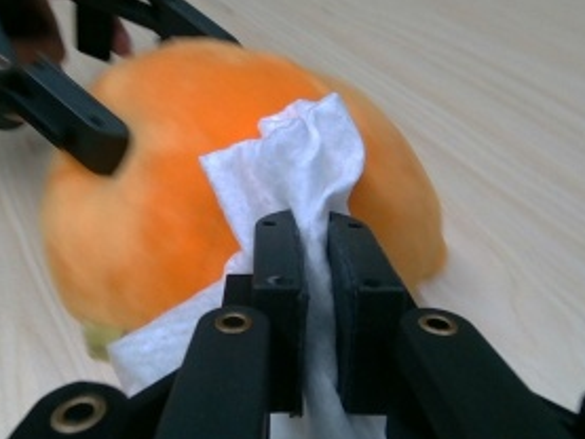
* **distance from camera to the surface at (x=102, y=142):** 13.1 cm
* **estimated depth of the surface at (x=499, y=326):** 18.2 cm
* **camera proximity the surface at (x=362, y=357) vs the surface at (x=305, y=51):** The surface at (x=362, y=357)
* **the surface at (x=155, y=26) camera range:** 18.2 cm
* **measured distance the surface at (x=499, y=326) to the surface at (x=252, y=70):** 13.3 cm
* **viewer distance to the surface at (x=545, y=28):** 32.0 cm
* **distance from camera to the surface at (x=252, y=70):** 14.3 cm
